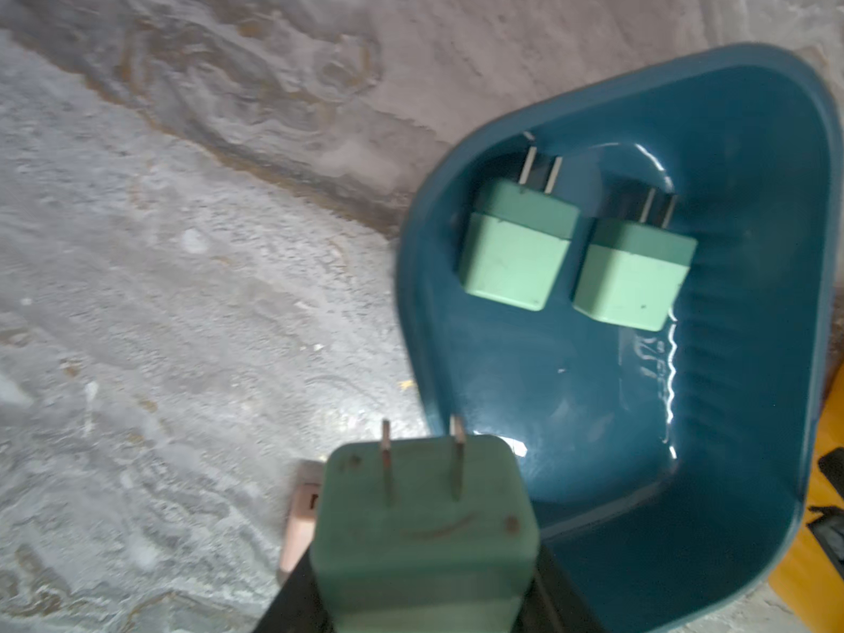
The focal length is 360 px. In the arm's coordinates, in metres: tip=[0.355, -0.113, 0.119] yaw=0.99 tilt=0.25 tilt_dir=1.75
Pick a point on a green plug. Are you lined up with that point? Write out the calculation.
Green plug: at (521, 223)
Spot straight below the gripper: (391, 365)
Gap right in the image ≈ 0.053 m
Gap up in the image ≈ 0.069 m
Image right, in the arm's axes = (cos(yaw), sin(yaw)) = (cos(0.99), sin(0.99)) = (0.549, 0.836)
Image up, in the arm's axes = (-sin(yaw), cos(yaw)) = (-0.836, 0.549)
Move = gap right · image right + gap up · image up = 0.053 · (0.549, 0.836) + 0.069 · (-0.836, 0.549) = (-0.029, 0.082) m
New position = tip + move = (0.355, -0.113) + (-0.029, 0.082) = (0.326, -0.031) m
Distance to move = √((-0.029)² + 0.082²) = 0.087 m
Lined up (within 0.02 m)? 0.087 ≥ 0.02, so no
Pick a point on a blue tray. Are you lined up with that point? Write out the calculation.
Blue tray: at (656, 430)
Spot straight below the gripper: (391, 365)
Gap right in the image ≈ 0.162 m
Gap up in the image ≈ -0.050 m
Image right, in the arm's axes = (cos(yaw), sin(yaw)) = (cos(0.99), sin(0.99)) = (0.549, 0.836)
Image up, in the arm's axes = (-sin(yaw), cos(yaw)) = (-0.836, 0.549)
Move = gap right · image right + gap up · image up = 0.162 · (0.549, 0.836) + (-0.050) · (-0.836, 0.549) = (0.131, 0.108) m
New position = tip + move = (0.355, -0.113) + (0.131, 0.108) = (0.486, -0.005) m
Distance to move = √(0.131² + 0.108²) = 0.170 m
Lined up (within 0.02 m)? 0.170 ≥ 0.02, so no
